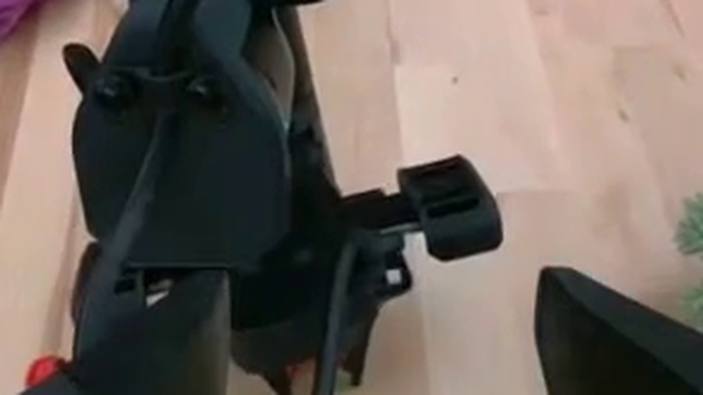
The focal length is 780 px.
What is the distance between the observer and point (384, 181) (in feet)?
1.476

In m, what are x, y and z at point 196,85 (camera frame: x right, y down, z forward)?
(-0.041, -0.030, 0.204)

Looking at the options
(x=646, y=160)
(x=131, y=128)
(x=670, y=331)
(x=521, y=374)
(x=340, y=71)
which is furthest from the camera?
(x=340, y=71)

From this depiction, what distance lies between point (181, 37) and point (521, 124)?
0.307 meters

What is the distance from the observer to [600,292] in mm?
98

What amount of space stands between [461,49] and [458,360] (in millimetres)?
206

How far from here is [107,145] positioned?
21.3cm

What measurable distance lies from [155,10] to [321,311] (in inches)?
4.83

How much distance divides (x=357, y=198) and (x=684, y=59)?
0.277 m

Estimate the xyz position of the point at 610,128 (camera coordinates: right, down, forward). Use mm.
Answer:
(152, -41, 468)

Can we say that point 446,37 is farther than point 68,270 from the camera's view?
Yes

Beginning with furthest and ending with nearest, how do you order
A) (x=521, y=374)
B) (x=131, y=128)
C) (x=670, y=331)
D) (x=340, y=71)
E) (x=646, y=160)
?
(x=340, y=71) > (x=646, y=160) > (x=521, y=374) > (x=131, y=128) > (x=670, y=331)

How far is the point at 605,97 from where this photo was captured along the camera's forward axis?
0.481 m

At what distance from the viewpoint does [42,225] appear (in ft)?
1.428

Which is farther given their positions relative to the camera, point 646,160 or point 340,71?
point 340,71

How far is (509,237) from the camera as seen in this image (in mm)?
431

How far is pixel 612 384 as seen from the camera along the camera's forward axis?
0.086 m

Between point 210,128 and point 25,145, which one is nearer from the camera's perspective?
point 210,128

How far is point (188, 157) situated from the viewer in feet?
0.704

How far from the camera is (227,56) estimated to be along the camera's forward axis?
8.15 inches

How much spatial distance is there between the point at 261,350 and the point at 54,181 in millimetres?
225

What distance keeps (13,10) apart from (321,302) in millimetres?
344

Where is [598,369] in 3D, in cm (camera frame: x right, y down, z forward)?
(2.7, 1.9, 8.9)
